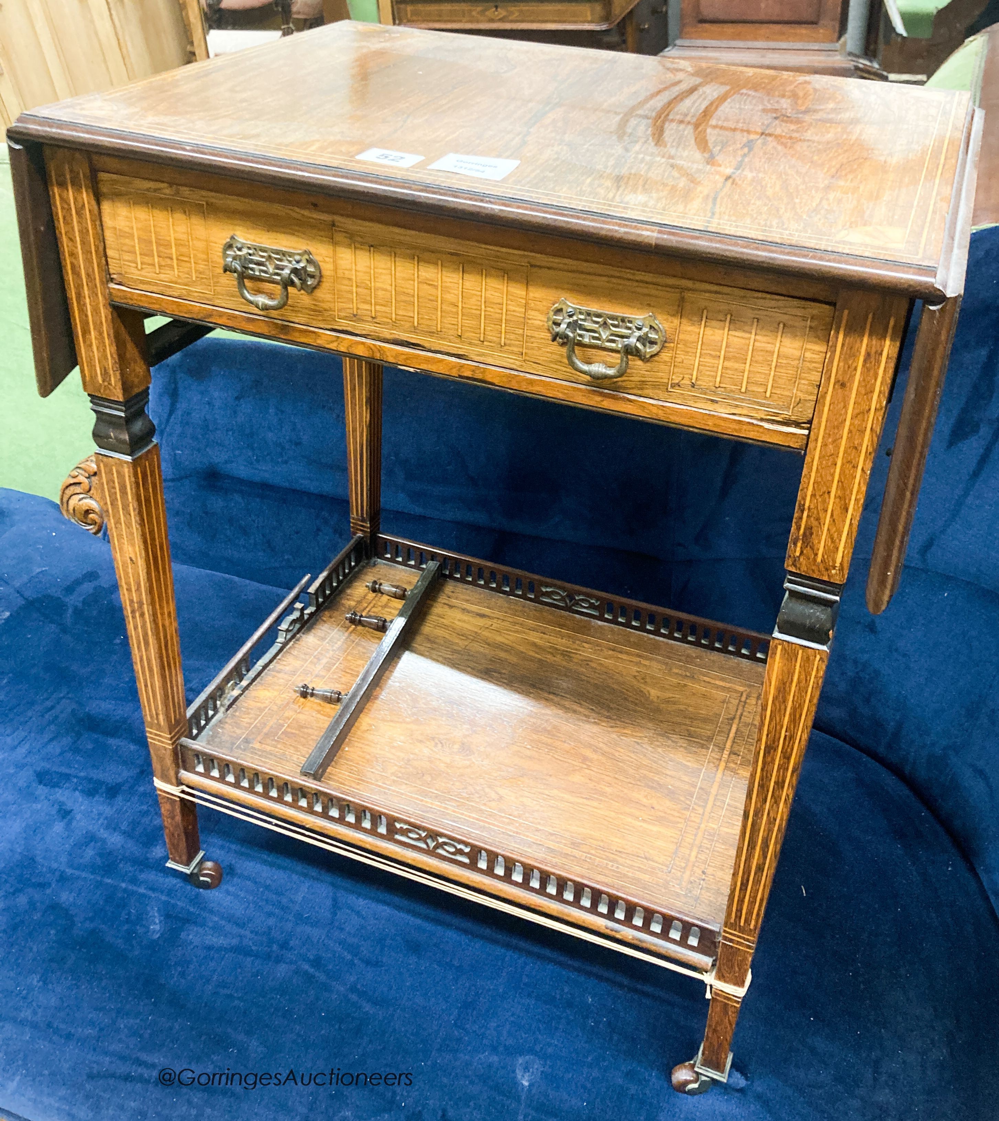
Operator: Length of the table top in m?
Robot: 0.62 m
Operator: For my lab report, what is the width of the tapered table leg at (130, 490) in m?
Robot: 0.04 m
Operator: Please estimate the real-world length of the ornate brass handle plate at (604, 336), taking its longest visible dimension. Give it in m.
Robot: 0.07 m
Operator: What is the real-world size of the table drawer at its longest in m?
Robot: 0.46 m
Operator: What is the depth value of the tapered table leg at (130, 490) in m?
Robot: 1.16 m
